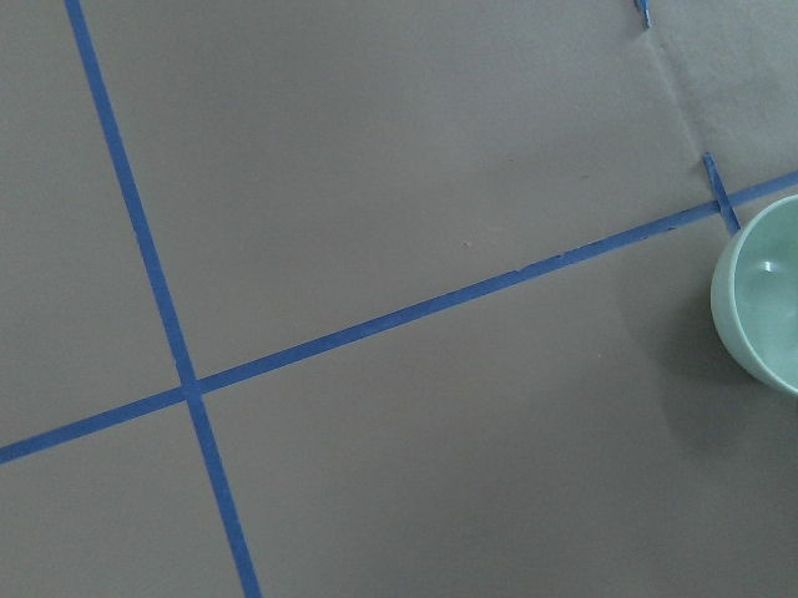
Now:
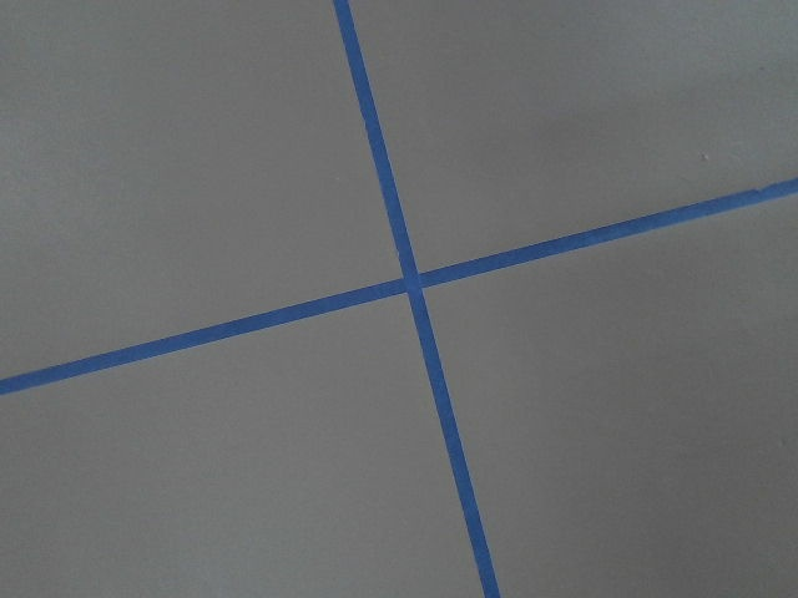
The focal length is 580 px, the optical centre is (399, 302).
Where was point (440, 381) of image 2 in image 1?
[225, 488]
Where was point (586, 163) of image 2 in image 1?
[356, 259]
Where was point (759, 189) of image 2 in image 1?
[520, 271]
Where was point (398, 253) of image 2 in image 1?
[175, 361]
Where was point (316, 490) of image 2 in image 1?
out of view
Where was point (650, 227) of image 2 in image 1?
[421, 314]
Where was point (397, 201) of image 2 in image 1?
[171, 309]
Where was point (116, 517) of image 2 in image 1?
out of view
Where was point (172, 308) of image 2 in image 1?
out of view
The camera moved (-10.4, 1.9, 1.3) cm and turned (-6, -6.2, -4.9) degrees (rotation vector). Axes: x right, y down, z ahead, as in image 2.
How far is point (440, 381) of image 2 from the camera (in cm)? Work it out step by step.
In image 1: (225, 488)
Lens distortion: small
Corrected for the turn = (225, 488) rotated by (6, 6.2, 4.9) degrees = (283, 407)
Parallax in x = 283 - 440 = -157 px
Pixels from centre = 283 - 399 = -116 px
Depth = (focal length * move right - pixels from centre * move ahead) / parallax = (580 * (-10.4) - (-116) * 1.3) / (-157) = (-6032 - (-150.8)) / (-157) = -5881.2 / (-157) = 37.5 cm
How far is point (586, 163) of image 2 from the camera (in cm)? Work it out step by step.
In image 1: (356, 259)
Lens distortion: small
Corrected for the turn = (356, 259) rotated by (6, 6.2, 4.9) degrees = (425, 196)
Parallax in x = 425 - 586 = -161 px
Pixels from centre = 425 - 399 = 26 px
Depth = (focal length * move right - pixels from centre * move ahead) / parallax = (580 * (-10.4) - 26 * 1.3) / (-161) = (-6032 - 33.8) / (-161) = -6065.8 / (-161) = 37.7 cm
